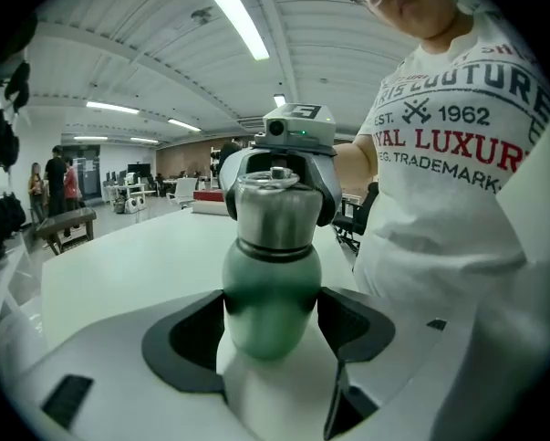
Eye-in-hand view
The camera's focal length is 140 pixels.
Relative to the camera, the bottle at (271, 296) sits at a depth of 8 centimeters.
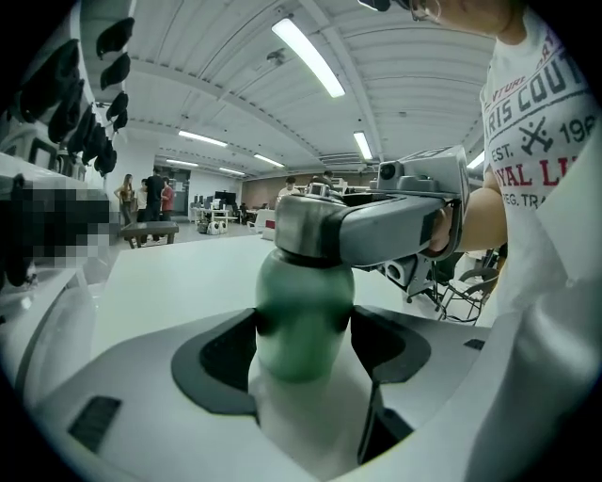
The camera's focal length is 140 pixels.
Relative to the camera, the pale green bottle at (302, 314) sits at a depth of 7 centimeters.
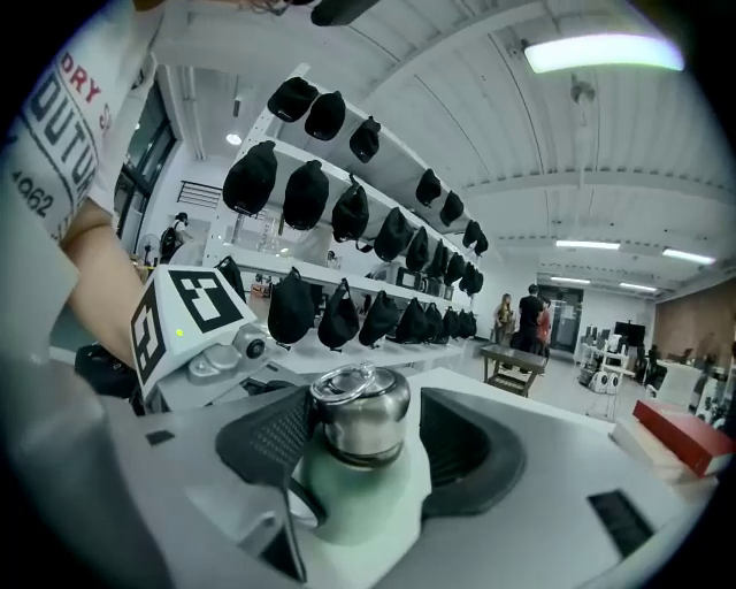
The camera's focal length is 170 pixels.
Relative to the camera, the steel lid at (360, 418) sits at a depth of 8 centimeters.
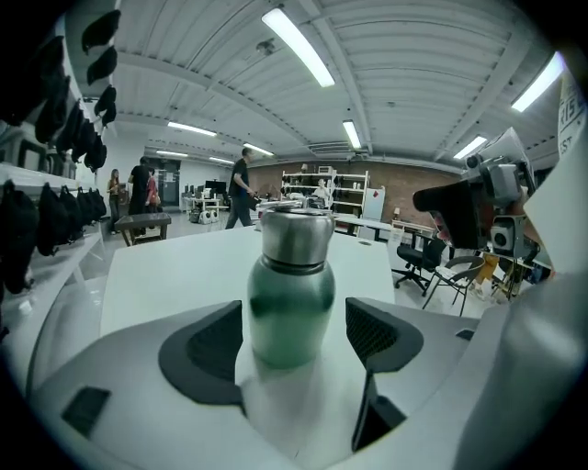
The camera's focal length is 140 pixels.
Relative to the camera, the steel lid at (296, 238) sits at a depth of 8 centimeters.
